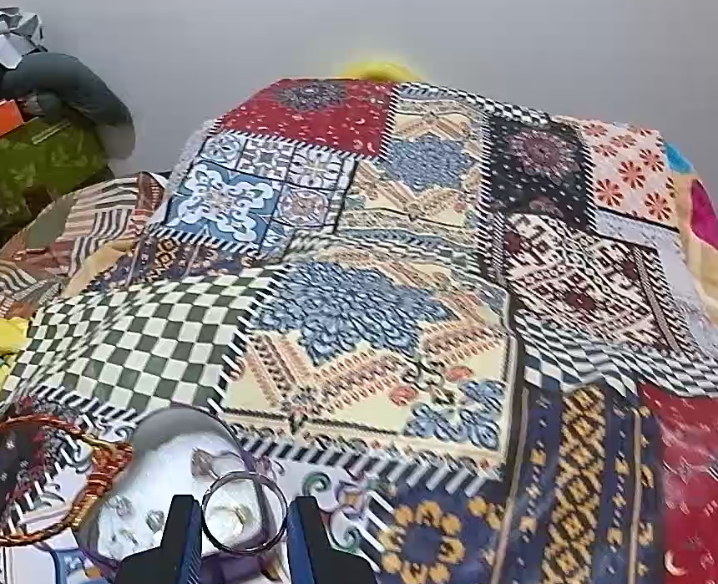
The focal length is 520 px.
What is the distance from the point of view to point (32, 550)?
0.704ft

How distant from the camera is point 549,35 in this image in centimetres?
120.4

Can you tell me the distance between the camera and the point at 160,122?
5.345 feet

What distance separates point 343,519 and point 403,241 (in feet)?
1.206

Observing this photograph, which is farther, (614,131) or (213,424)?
(614,131)

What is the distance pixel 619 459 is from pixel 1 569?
345 millimetres

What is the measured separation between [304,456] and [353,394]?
0.044 metres

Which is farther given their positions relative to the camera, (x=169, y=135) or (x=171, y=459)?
(x=169, y=135)

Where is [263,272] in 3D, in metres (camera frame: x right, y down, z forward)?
(-0.072, -0.015, 0.390)

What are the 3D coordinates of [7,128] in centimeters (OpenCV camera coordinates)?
(-100.8, -55.4, 124.8)

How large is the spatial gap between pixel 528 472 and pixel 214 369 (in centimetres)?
20.0

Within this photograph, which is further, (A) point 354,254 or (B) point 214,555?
(A) point 354,254

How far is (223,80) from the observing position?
1.497m

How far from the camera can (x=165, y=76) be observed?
1.512 meters

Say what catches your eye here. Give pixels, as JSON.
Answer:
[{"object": "ring", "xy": [243, 523]}]

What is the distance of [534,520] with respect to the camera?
0.226 meters

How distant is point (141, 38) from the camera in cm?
142.7

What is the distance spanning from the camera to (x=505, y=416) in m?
0.260
